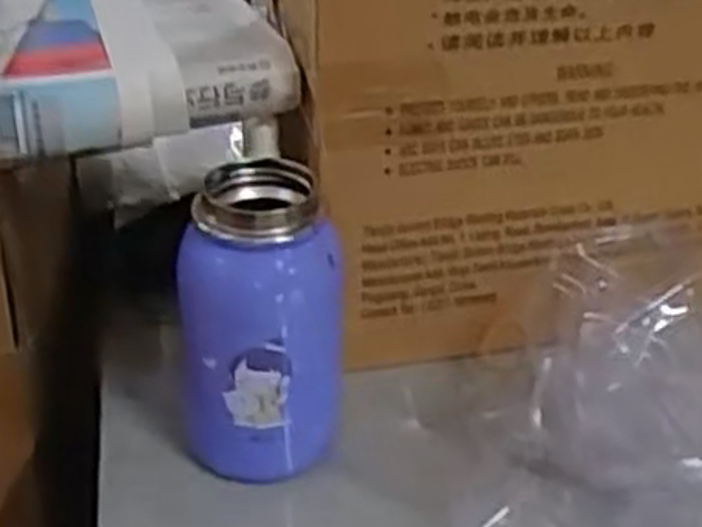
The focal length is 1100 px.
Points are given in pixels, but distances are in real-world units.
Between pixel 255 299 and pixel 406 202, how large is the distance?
119mm

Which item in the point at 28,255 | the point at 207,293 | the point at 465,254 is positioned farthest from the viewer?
the point at 28,255

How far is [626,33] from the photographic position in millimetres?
543

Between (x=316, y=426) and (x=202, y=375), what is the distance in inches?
2.56

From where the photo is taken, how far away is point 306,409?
0.53 metres

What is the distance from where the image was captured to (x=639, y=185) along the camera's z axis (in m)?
0.59

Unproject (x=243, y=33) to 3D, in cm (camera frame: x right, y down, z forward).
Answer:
(-5.7, -12.2, 58.1)

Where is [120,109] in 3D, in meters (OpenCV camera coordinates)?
(-0.105, -0.070, 0.505)

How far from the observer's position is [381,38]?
505 mm

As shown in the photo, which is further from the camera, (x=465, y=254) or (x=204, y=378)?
(x=465, y=254)

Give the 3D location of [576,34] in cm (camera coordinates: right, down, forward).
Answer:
(11.3, -11.4, 53.7)

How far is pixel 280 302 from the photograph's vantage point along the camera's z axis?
48.1cm

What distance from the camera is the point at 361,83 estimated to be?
519mm

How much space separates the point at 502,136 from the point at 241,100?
13.3 centimetres

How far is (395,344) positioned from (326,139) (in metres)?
0.13

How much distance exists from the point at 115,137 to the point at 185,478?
0.17 metres

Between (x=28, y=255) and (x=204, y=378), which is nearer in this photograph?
(x=204, y=378)

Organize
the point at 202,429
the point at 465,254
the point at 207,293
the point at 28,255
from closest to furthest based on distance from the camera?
1. the point at 207,293
2. the point at 202,429
3. the point at 465,254
4. the point at 28,255

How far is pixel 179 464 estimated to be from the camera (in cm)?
54.9

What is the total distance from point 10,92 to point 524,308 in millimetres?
295

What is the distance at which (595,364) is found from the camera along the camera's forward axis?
1.737 feet

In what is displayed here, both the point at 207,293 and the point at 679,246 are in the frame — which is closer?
the point at 207,293

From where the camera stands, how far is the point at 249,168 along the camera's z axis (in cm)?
50.5
